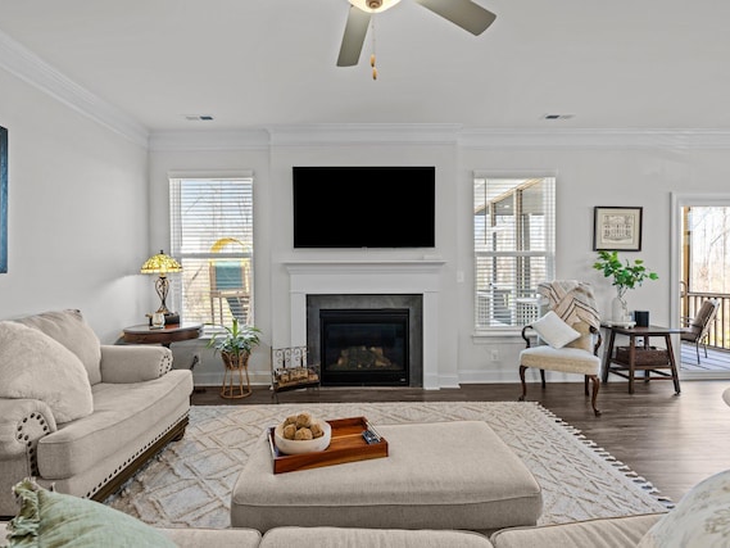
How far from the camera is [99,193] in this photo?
399 centimetres

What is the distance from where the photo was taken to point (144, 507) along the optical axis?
2.37 m

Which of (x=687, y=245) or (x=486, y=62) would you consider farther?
(x=687, y=245)

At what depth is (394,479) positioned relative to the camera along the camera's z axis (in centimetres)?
177

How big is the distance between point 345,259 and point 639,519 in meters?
3.71

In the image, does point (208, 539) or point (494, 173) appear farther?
point (494, 173)

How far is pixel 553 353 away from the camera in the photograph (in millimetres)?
4106

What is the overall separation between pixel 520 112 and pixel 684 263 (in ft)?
8.60

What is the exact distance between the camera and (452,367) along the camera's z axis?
4790 mm

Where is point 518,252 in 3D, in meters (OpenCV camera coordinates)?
(1.65, -0.23, 4.99)

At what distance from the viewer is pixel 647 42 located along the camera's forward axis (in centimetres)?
299

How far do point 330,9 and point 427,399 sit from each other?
3248 mm

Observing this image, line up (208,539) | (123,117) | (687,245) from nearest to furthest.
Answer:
(208,539) → (123,117) → (687,245)

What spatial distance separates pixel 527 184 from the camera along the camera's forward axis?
4.99m

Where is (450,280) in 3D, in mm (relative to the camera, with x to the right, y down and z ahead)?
(885, 67, 4798)

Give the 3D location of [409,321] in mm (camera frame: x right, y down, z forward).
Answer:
(460, 488, 4774)

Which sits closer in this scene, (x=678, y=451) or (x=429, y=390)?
(x=678, y=451)

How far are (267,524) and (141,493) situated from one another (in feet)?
4.09

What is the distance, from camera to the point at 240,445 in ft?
10.4

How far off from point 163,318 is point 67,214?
121cm

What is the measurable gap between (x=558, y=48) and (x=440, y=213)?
1.98 meters

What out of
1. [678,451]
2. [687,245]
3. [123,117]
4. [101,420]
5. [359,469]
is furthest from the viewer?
[687,245]

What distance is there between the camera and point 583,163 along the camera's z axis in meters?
4.96
